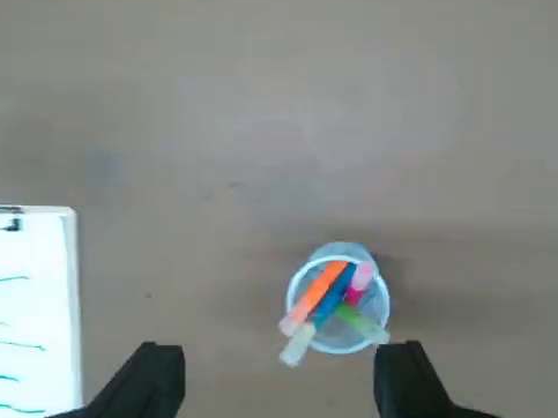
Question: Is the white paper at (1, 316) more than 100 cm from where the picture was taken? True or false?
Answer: False.

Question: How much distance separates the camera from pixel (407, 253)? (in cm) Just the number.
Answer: 47

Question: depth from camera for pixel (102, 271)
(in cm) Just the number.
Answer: 52

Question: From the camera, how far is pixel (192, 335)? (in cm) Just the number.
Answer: 51

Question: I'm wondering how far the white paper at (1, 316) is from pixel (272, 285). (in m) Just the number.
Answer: 0.33

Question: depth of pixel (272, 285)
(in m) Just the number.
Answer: 0.49

